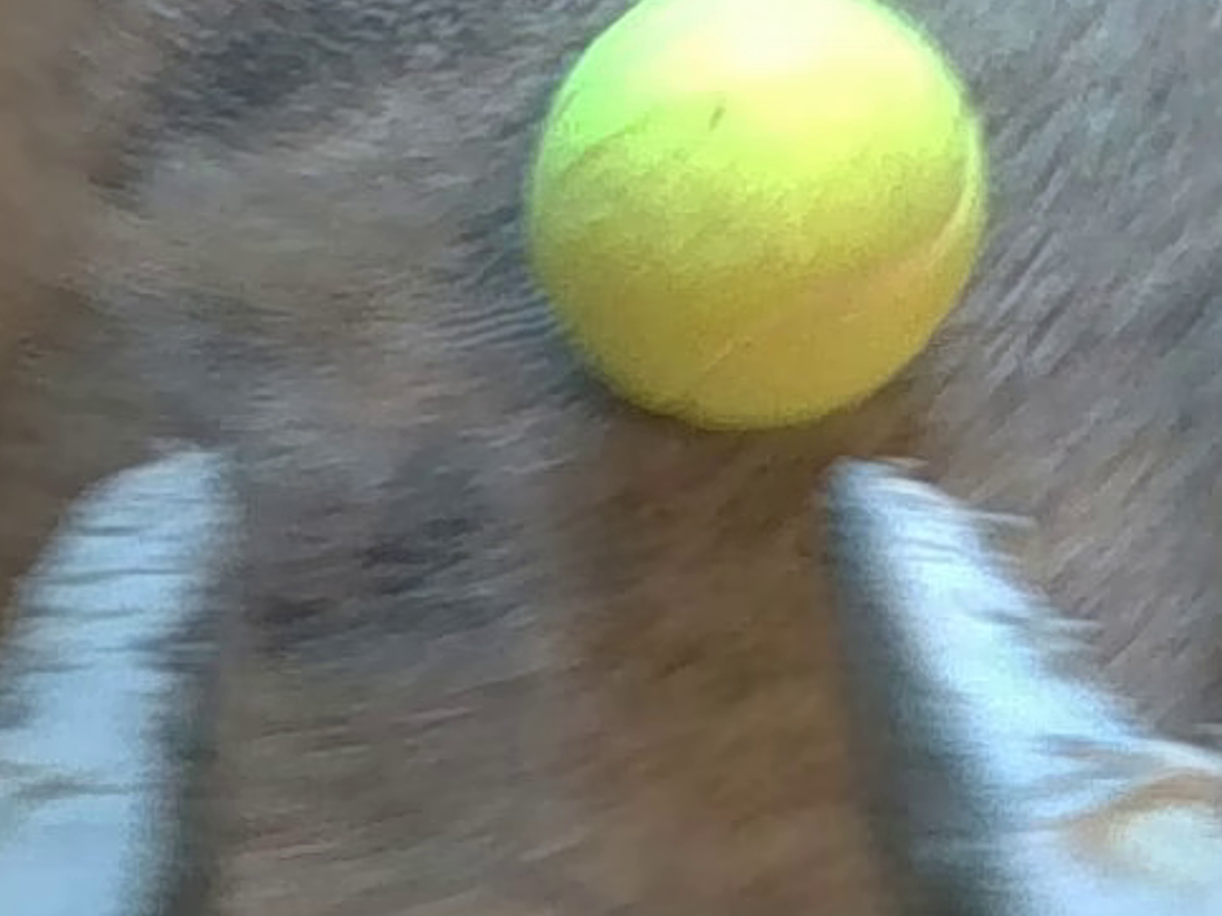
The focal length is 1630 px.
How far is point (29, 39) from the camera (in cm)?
30.1
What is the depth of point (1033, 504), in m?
0.280
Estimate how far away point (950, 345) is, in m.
0.278
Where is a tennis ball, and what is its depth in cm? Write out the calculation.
Position in the image: (757, 175)
Opposite edges: (588, 363), (919, 32)
Span in pixels = sqrt((919 - 588)^2 + (363 - 32)^2) = 468 px
Physical span: about 6.6 cm
Depth = focal length * physical span / span in pixels = 1630 * 6.6 / 468 = 23.0 cm
